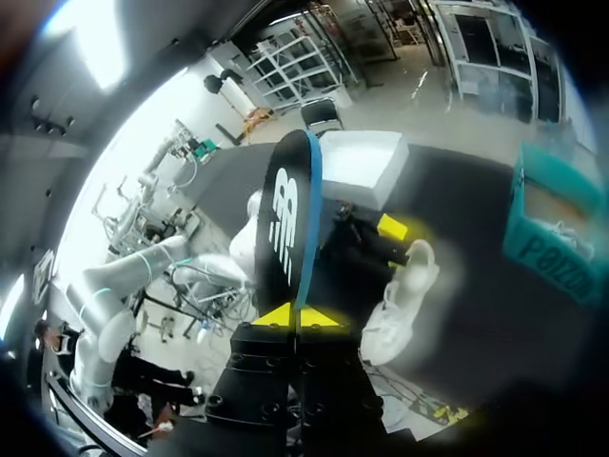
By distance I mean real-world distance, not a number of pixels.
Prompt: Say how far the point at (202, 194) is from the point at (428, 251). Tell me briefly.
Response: ~68.9 inches

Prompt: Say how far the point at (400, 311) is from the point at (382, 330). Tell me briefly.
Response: ~2.1 inches

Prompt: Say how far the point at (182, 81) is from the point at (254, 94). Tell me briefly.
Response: ~74.6 inches

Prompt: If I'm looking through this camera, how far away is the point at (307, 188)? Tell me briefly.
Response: Looks like 4.1 inches.

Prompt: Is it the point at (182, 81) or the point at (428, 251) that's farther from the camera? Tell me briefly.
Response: The point at (182, 81) lies farther out.

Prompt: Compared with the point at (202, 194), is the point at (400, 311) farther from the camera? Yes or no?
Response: no

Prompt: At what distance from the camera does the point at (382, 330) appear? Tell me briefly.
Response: The camera is 13.0 inches from the point at (382, 330).

